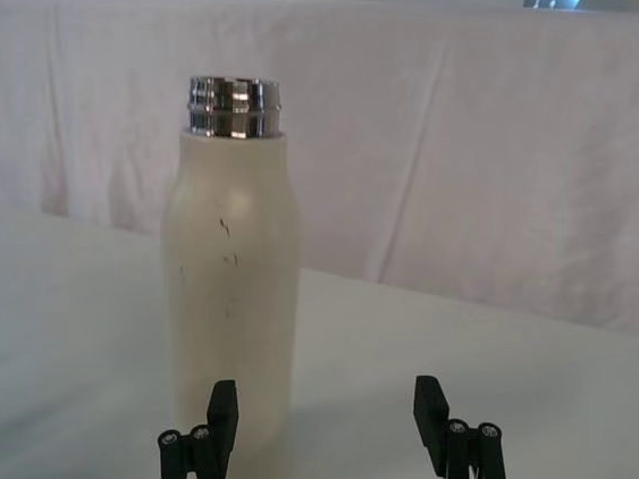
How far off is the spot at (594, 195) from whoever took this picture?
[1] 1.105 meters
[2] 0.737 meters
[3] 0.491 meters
[3]
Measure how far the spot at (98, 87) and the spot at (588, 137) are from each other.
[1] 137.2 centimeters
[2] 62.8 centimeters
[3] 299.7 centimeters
[2]
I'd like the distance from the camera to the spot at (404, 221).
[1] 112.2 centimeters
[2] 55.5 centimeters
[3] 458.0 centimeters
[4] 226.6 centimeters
[2]
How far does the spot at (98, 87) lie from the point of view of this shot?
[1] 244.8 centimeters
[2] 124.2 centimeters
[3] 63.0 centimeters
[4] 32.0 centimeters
[3]
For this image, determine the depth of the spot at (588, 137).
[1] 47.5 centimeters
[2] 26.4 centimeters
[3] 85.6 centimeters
[1]
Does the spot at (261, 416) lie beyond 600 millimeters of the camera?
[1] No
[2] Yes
[1]
